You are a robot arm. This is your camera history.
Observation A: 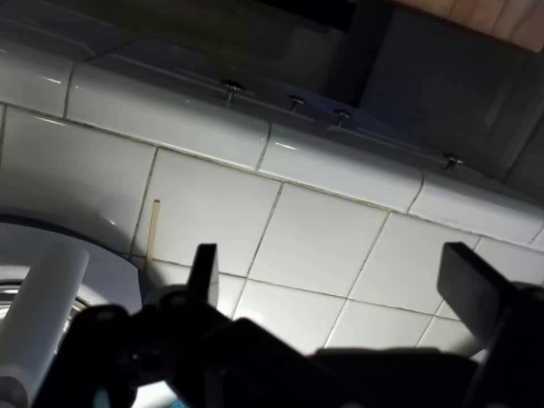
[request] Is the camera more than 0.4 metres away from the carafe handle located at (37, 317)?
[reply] No.
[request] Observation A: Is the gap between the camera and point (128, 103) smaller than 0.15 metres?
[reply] No.
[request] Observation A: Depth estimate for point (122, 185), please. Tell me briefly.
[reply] About 0.339 metres.
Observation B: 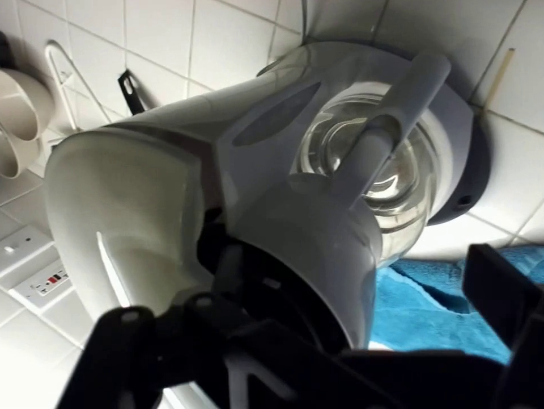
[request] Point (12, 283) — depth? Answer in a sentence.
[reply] The camera is 0.690 metres from point (12, 283).
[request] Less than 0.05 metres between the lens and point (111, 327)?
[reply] No.
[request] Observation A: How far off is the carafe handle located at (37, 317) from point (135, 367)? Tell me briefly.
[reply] approx 0.143 metres
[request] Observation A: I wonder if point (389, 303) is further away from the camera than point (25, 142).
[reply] Yes.
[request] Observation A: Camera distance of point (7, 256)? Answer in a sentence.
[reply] Its depth is about 0.302 metres.
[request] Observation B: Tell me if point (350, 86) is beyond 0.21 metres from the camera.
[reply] Yes.
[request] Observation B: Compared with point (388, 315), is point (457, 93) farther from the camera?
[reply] No.
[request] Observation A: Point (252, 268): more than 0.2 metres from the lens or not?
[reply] Yes.
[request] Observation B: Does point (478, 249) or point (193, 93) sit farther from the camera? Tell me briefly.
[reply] Point (193, 93).
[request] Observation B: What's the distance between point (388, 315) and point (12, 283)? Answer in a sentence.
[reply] That's roughly 0.600 metres.
